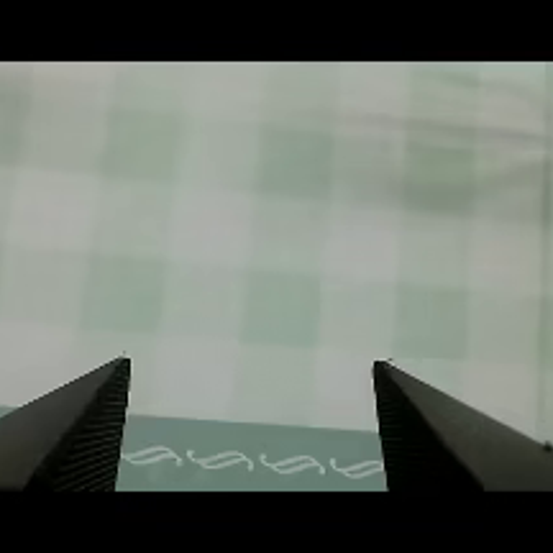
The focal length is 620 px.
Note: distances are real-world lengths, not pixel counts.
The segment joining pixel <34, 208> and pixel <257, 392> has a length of 13.9cm.
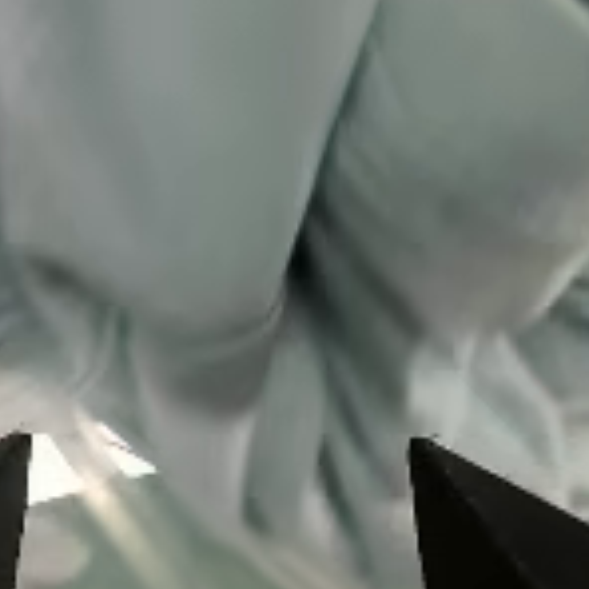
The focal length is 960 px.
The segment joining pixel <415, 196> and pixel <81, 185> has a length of 9.7cm.
